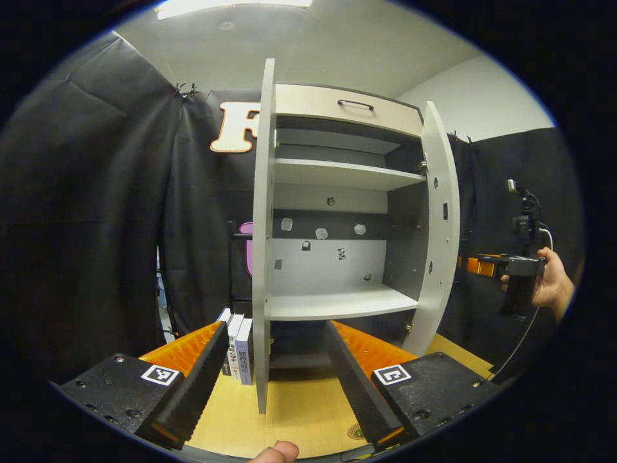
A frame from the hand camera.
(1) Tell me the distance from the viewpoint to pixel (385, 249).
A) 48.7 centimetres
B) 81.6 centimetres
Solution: B)
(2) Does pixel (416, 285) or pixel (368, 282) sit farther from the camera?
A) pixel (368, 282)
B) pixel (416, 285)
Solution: A)
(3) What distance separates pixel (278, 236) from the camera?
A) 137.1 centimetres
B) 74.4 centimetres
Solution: B)
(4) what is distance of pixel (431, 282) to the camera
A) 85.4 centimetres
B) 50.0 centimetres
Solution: B)
